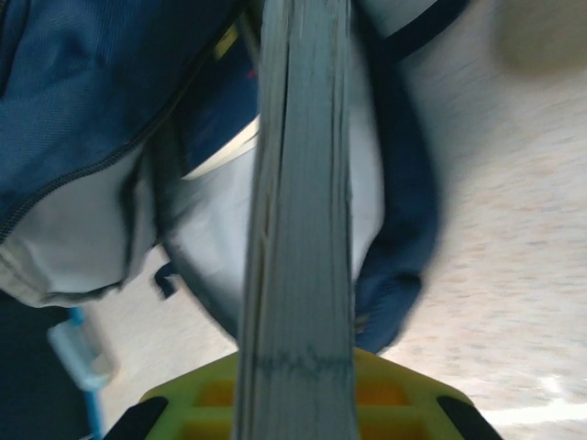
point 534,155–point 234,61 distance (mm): 231
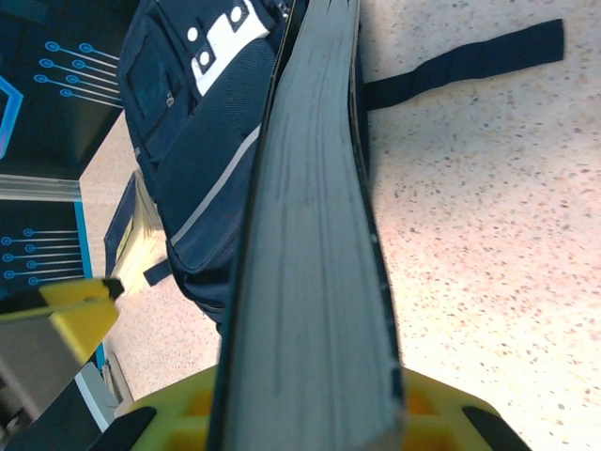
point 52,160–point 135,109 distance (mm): 419
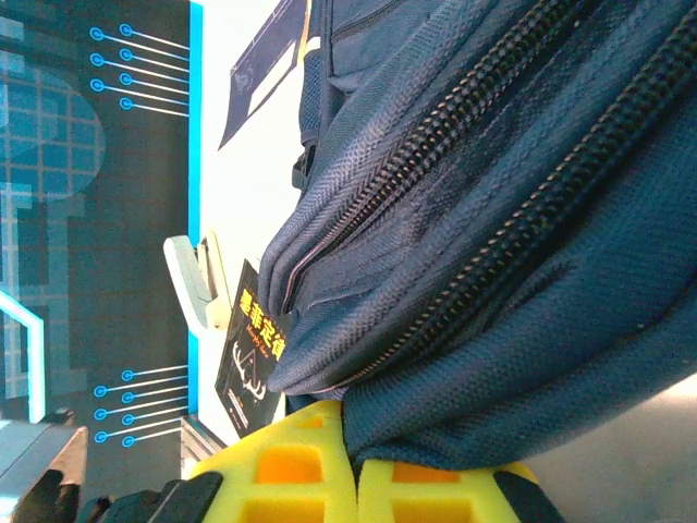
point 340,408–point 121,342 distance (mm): 701
